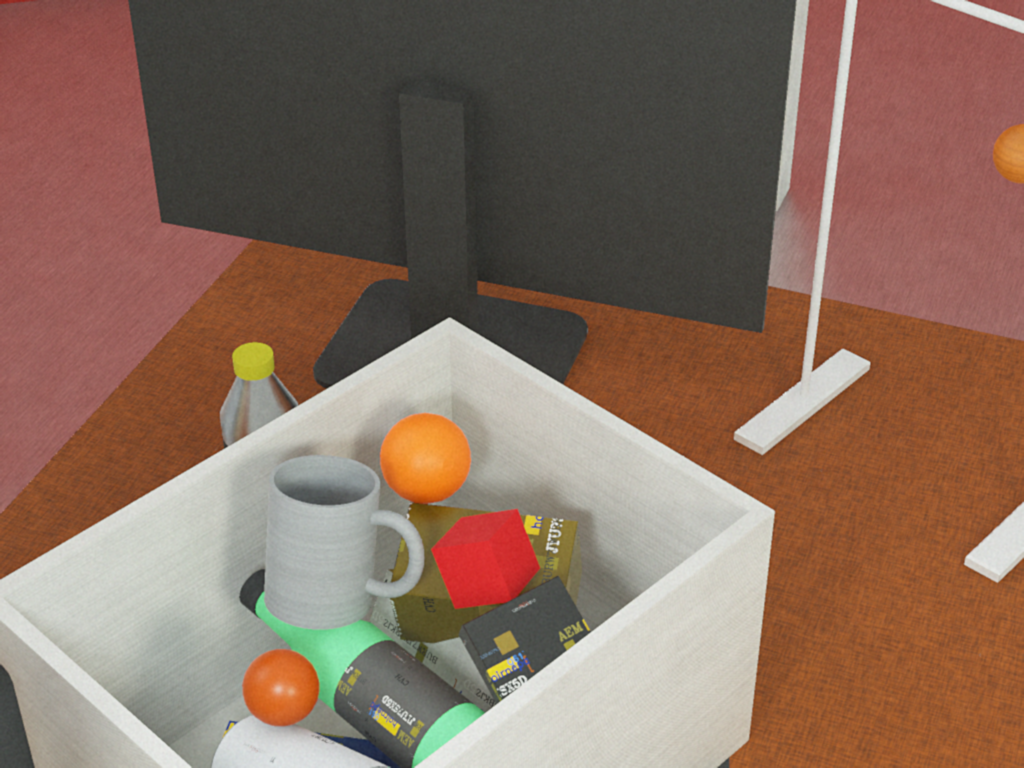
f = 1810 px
Straight-line distance, the block at (486, 559) to the monitor at (481, 153): 18.3 inches.
The distance of the bottle at (374, 684) from the mug at (329, 543) is about 3.7 inches.
The depth of the mug at (329, 543) is 45.4 inches.
